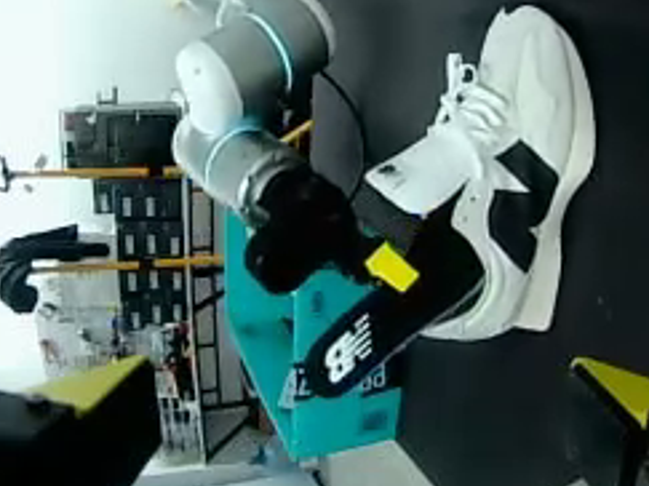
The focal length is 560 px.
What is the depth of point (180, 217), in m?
3.045
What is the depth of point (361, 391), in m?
0.694
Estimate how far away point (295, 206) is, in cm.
51.5
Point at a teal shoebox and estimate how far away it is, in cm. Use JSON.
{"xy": [273, 329], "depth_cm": 102.4}
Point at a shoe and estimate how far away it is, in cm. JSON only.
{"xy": [516, 110], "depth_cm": 42.7}
